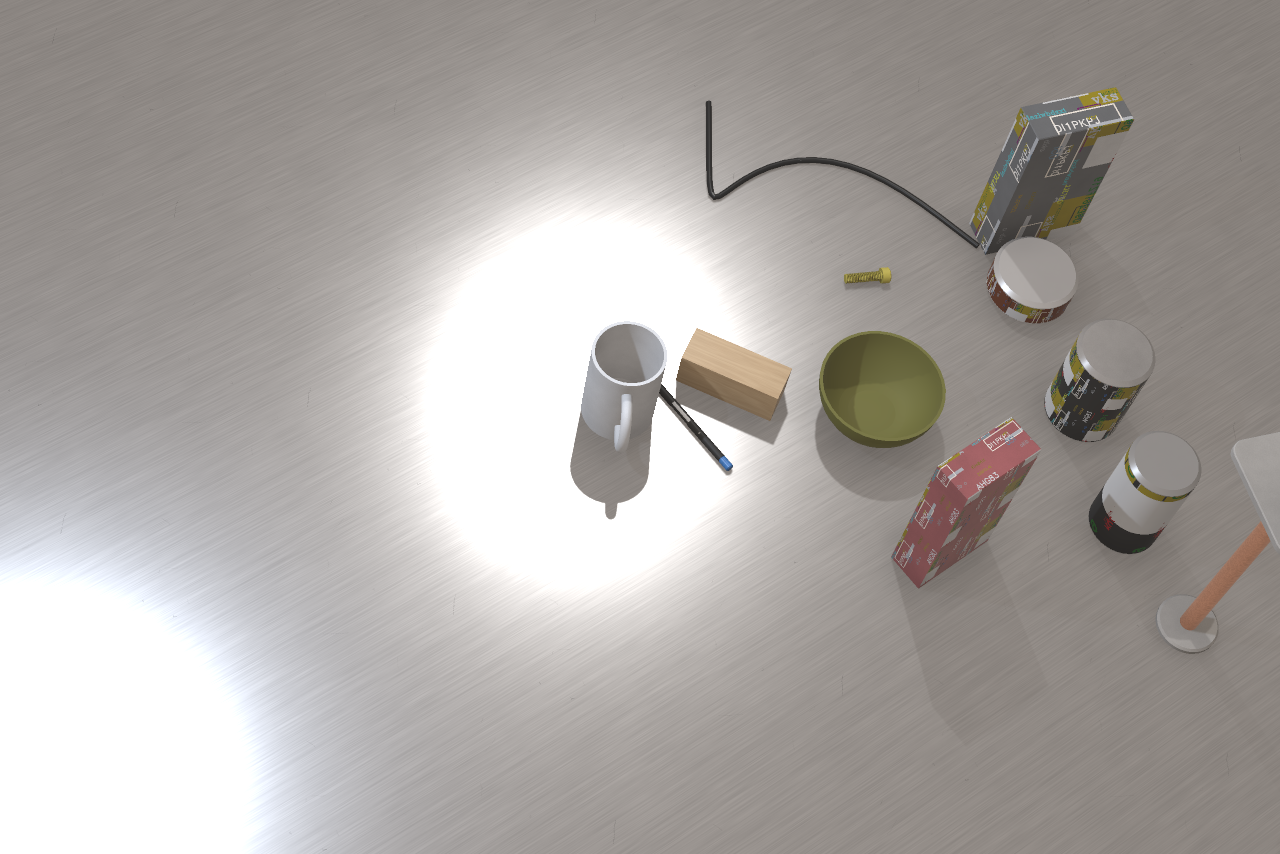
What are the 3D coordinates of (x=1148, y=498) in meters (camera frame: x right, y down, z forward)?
(0.446, 0.063, 1.791)

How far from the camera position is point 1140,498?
5.896 ft

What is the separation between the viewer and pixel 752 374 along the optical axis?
1883 millimetres

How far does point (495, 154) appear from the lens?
79.68 inches

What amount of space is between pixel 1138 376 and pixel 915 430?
20.7 centimetres

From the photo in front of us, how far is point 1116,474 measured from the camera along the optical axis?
1.823 meters

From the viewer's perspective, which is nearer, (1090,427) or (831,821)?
(831,821)

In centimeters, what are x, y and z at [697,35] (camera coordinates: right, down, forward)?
(6.0, -40.9, 213.3)

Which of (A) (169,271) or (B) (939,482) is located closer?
(B) (939,482)

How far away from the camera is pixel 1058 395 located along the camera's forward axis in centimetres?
191.1

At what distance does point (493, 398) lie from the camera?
188.4 centimetres

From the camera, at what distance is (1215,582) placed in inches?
69.65

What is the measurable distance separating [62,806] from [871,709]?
682 mm

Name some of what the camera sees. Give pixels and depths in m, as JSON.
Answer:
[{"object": "bolt", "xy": [869, 276], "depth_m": 1.991}, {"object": "block", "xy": [733, 374], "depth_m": 1.880}]

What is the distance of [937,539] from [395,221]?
61.0 cm

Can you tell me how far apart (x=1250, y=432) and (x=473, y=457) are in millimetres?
749

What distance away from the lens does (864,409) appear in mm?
1922
